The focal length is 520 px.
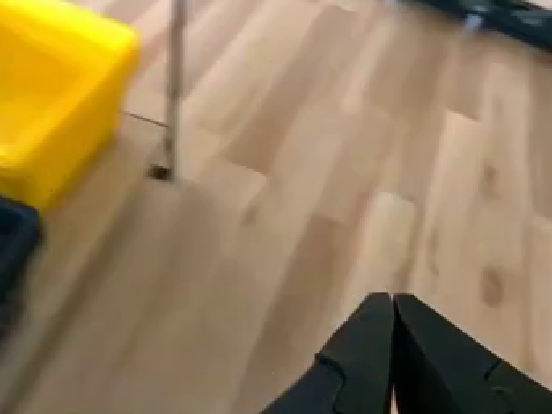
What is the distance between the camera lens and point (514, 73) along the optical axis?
1.902 ft

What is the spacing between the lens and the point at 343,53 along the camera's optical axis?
0.540 m

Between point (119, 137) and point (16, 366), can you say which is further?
point (119, 137)

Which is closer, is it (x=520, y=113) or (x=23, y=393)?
(x=23, y=393)

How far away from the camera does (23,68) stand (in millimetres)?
343

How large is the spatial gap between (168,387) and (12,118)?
0.193 m

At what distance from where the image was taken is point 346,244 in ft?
1.260

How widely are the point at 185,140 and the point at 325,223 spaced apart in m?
0.128

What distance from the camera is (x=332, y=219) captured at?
0.396 m

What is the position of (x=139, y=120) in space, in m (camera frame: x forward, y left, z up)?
(0.368, 0.089, 0.058)

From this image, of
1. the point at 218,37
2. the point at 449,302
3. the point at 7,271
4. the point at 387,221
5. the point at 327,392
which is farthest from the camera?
the point at 218,37

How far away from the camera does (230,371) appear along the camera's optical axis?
0.310 m

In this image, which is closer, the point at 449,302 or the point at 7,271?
the point at 7,271

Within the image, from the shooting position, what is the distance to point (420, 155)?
0.461m

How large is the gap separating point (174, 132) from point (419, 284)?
220 mm

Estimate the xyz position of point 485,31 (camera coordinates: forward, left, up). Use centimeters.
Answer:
(63.0, -26.2, 22.1)

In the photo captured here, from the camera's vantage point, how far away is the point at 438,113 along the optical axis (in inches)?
19.86

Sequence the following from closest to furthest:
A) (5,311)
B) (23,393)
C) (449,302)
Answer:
(5,311) < (23,393) < (449,302)

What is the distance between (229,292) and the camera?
344 millimetres

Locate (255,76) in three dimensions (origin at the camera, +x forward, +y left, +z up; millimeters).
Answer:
(491, 17, 119)

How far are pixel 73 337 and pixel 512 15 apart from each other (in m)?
0.599

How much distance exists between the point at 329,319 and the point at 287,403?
28.6cm

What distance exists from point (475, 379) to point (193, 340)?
272 mm
